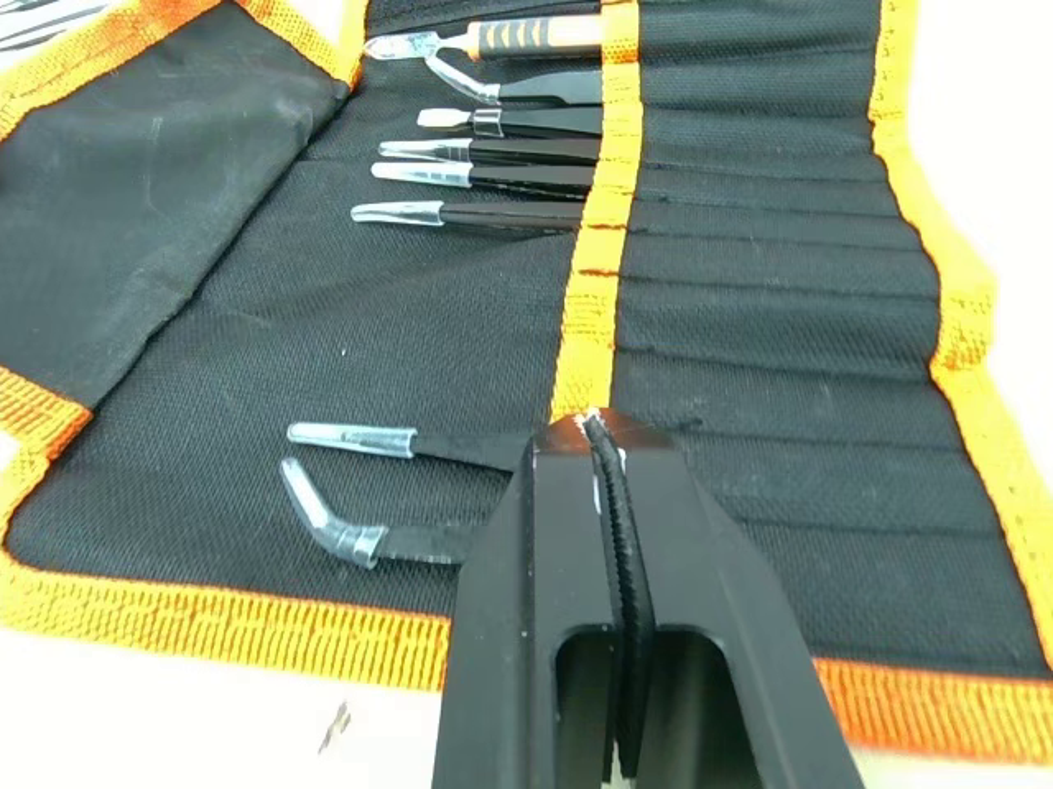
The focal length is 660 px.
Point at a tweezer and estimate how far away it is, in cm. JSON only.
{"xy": [547, 217], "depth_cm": 15.0}
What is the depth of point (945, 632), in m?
0.089
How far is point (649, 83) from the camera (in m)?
0.179
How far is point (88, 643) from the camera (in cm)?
9.8
